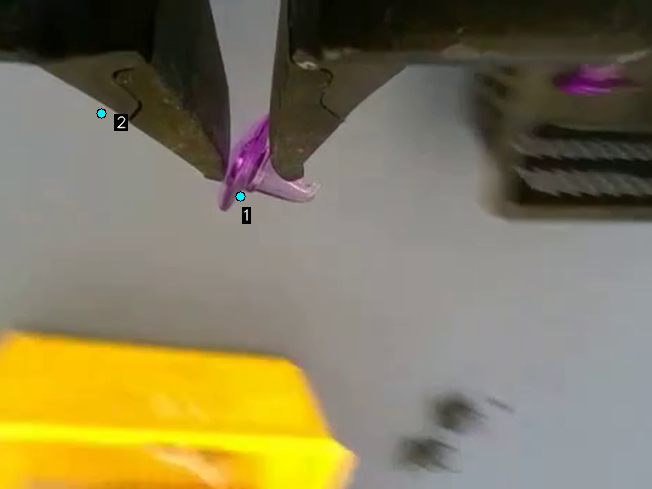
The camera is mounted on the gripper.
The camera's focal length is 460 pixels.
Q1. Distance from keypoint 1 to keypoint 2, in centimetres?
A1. Roughly 5.7 cm in a straight line.

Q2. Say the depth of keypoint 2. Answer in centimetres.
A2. I'd estimate 15.6 cm.

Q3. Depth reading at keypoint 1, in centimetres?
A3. Somewhere near 17.8 cm.

